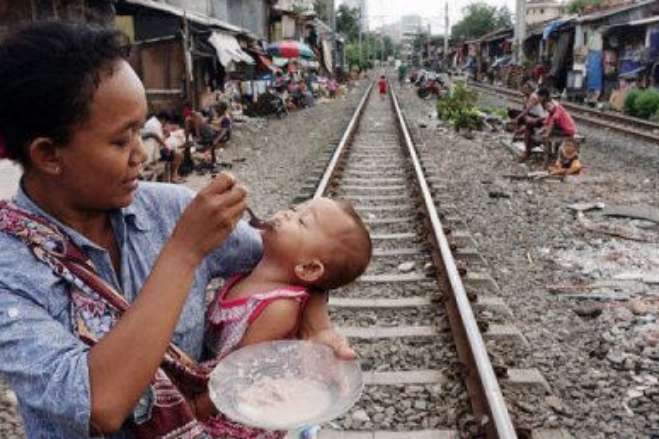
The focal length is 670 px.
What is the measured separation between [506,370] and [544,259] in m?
2.94

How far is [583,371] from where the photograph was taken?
3.95 metres

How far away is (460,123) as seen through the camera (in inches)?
698

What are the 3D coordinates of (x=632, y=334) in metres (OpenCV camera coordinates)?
(2.07, 0.78, 4.52)

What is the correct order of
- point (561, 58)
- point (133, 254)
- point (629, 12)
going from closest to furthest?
point (133, 254) → point (629, 12) → point (561, 58)

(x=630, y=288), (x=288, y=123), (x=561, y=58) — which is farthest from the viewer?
(x=561, y=58)

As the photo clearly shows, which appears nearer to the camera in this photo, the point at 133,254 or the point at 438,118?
the point at 133,254

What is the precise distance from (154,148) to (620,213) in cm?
646

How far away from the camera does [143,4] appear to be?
17.4m

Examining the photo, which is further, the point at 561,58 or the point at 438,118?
the point at 561,58

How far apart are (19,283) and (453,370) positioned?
310 centimetres

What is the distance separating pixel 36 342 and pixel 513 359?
341 centimetres

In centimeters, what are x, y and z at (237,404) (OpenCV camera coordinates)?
(-17, 35, 125)

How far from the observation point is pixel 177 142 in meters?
10.9

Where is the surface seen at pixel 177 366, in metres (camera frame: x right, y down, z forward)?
(-0.27, 0.27, 1.21)

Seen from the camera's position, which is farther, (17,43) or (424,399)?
(424,399)

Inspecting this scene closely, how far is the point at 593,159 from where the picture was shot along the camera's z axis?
13062 millimetres

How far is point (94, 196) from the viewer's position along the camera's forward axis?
1185 millimetres

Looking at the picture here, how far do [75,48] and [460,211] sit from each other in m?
7.30

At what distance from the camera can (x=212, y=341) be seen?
1.53 meters

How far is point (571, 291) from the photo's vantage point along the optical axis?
5.42 metres

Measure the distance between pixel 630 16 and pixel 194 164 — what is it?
23995 millimetres

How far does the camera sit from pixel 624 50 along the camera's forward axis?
29831 millimetres
